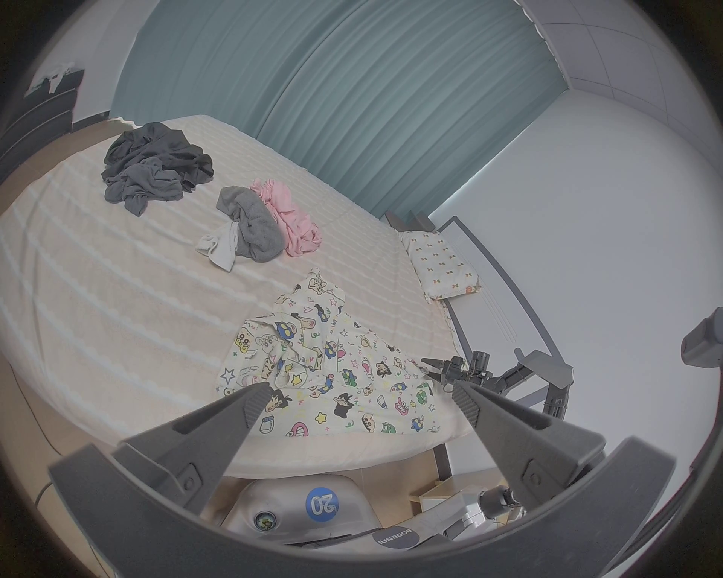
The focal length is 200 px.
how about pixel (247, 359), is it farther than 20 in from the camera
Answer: no
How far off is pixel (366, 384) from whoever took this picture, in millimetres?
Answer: 462 mm
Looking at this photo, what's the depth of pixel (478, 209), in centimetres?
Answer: 139.1 cm
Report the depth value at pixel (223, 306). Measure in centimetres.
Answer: 34.4 cm
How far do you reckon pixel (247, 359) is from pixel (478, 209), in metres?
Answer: 1.778 m
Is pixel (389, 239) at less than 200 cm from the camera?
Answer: yes
